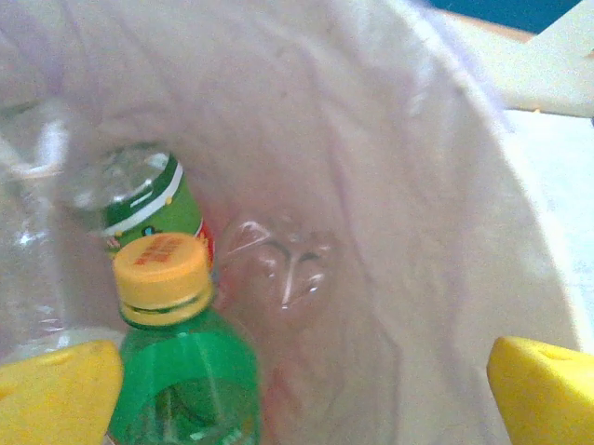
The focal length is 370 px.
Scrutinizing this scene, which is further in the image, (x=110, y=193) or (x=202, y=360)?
(x=110, y=193)

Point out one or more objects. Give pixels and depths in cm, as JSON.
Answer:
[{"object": "green bottle", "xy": [181, 395], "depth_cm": 11.2}]

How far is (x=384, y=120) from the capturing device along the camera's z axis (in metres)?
0.13

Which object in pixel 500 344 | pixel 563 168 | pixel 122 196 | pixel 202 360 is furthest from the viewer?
pixel 563 168

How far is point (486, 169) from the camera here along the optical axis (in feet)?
0.37

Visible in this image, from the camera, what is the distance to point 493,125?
0.356ft

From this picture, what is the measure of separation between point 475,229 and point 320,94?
74 mm

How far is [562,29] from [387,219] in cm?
52.6

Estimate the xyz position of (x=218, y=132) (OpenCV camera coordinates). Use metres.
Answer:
(-0.040, -0.045, 0.185)

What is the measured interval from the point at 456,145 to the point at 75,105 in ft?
0.55

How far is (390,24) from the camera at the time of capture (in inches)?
4.38

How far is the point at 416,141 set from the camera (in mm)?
124

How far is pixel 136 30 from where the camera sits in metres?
0.14

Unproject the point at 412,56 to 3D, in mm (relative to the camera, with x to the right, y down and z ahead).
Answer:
(36, -52, 113)

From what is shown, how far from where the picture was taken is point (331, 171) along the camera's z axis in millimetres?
157

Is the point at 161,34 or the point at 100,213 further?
the point at 100,213

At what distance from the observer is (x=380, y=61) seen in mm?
119

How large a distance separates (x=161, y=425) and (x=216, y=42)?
13.3 cm
